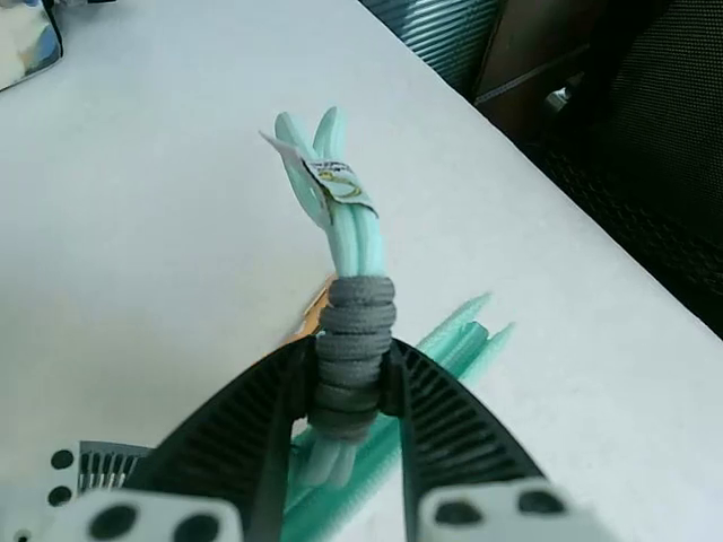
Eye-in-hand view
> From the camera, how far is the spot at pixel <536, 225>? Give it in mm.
456 millimeters
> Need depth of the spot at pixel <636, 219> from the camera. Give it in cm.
64.7 centimeters
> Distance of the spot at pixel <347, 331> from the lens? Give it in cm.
12.9 centimeters
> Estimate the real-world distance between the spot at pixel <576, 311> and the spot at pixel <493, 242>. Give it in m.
0.089 meters
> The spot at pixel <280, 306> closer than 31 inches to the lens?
yes
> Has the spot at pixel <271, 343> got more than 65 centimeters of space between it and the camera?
no
